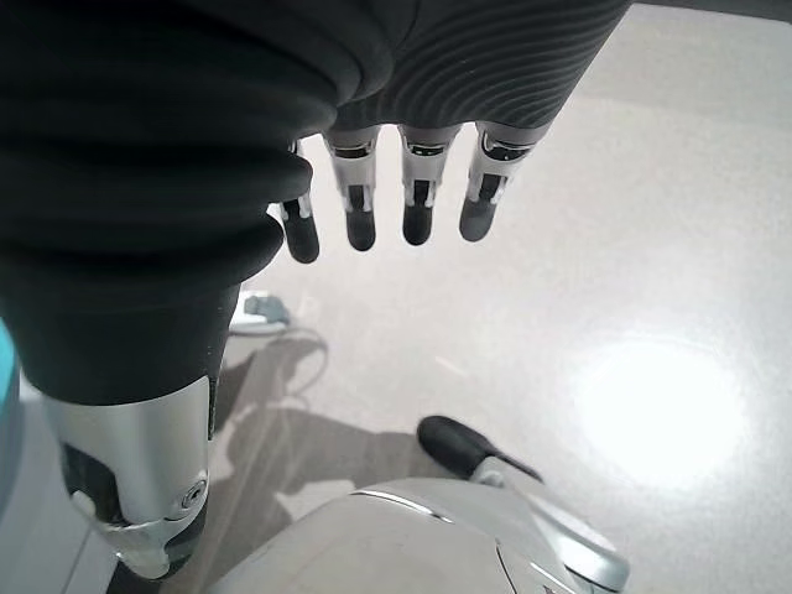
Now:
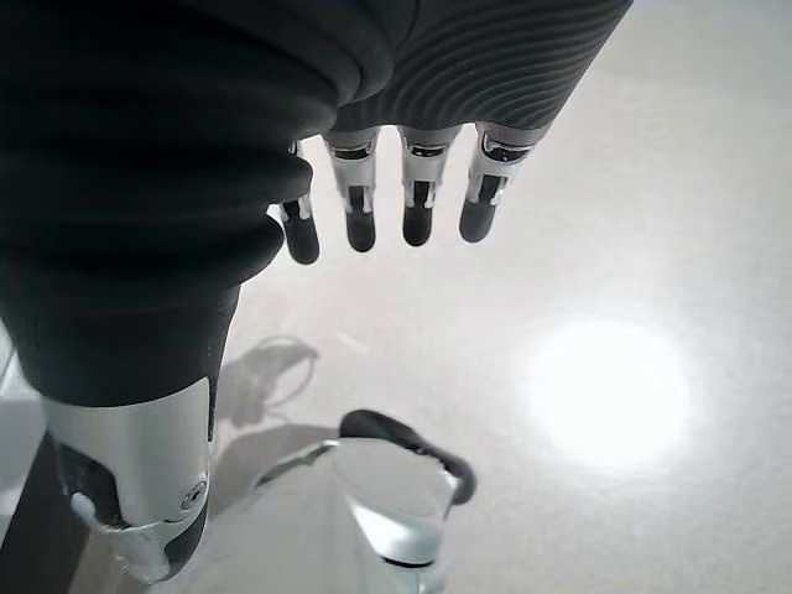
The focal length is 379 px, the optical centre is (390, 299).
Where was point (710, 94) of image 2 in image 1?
out of view
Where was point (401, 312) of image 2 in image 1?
[480, 327]
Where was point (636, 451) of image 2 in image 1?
[703, 478]
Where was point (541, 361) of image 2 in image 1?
[615, 386]
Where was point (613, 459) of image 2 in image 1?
[679, 484]
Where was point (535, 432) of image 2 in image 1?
[604, 451]
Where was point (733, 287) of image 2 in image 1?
out of view
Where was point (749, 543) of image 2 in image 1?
out of view
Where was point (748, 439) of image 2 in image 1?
out of view
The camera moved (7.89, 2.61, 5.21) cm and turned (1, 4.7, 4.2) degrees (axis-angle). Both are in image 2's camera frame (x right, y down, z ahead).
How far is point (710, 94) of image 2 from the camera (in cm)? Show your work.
Match in image 1: out of view, so can't triangulate
Depth ≈ 49.1 cm
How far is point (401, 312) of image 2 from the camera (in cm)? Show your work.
Match in image 1: (480, 327)
Lens distortion: small
Without the rotation = (480, 327) rotated by (-1, -4.7, -4.2) degrees = (450, 328)
Shift in x = 450 - 401 = 49 px
Pixels from centre = 450 - 390 = 60 px
Depth = (focal length × move right - pixels from centre × move ahead) / shift = (379 × 7.89 - 60 × 5.21) / 49 = (2990.31 - 312.6) / 49 = 2677.71 / 49 = 54.6 cm
